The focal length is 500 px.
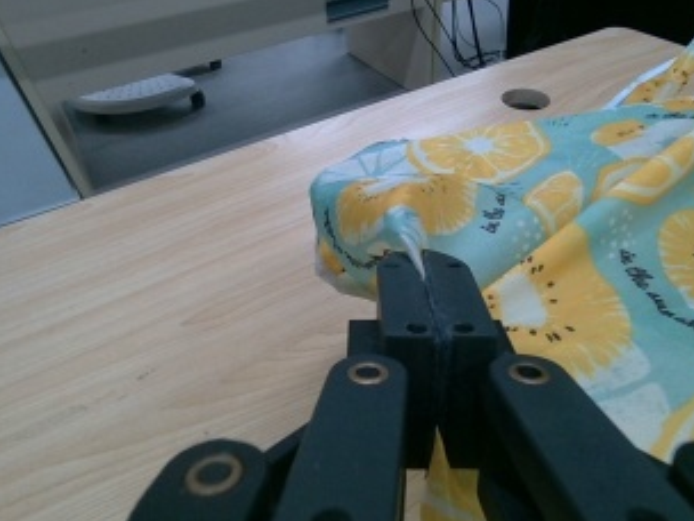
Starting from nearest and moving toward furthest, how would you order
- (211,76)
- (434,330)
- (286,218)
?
(434,330), (286,218), (211,76)

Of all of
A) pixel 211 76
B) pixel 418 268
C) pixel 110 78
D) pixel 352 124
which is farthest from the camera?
pixel 211 76

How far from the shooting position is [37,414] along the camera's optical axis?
281 millimetres

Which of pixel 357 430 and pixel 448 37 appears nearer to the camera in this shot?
pixel 357 430

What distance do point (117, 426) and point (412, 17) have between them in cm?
170.2

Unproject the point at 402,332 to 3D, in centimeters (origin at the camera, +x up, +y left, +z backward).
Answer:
(-1.2, -0.9, -8.1)

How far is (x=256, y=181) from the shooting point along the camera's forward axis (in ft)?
1.416

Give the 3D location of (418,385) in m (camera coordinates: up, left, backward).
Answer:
(-0.021, -0.012, -0.081)

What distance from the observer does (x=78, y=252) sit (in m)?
0.381

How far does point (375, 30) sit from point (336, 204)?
75.61 inches

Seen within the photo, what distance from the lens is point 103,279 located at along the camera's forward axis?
35.7 centimetres

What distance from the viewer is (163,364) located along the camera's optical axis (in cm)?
29.9

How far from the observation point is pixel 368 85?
1.852 metres

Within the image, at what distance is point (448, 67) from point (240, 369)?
1.691 metres

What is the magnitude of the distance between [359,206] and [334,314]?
0.550ft

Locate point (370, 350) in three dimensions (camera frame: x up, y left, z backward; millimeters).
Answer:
(-16, -4, -89)

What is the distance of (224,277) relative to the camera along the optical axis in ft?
1.147

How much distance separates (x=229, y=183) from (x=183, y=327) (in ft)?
0.510

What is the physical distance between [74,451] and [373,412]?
0.260 meters

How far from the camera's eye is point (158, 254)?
1.221 ft

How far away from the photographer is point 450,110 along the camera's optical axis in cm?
49.9

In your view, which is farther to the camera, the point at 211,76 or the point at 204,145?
the point at 211,76

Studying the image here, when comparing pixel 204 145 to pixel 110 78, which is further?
pixel 204 145
